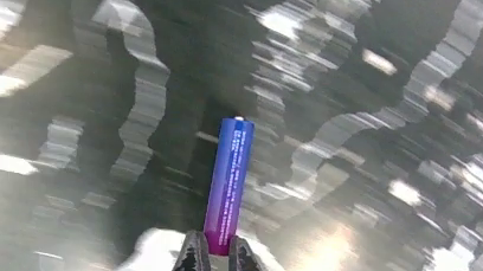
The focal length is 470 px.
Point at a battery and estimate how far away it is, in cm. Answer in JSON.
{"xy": [236, 130], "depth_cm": 14.1}
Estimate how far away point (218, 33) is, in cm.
14.9
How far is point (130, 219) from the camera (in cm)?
15.7
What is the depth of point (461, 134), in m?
0.17
